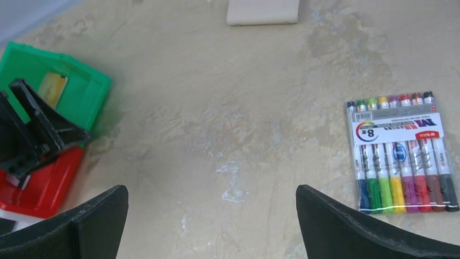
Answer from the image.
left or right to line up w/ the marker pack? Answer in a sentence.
For the marker pack, it's right.

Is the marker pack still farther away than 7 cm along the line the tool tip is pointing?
yes

